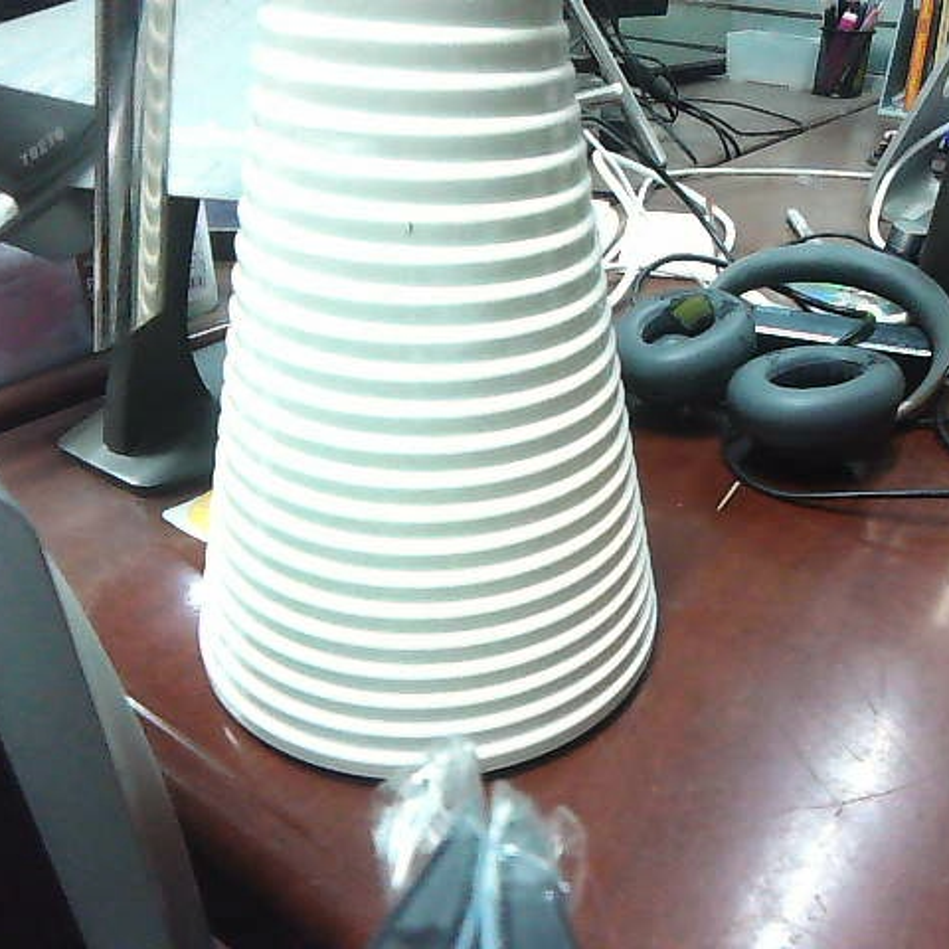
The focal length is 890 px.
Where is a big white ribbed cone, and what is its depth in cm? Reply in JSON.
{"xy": [430, 374], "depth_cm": 23.3}
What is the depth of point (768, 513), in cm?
42.3
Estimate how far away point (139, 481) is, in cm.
40.9
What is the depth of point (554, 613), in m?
0.276
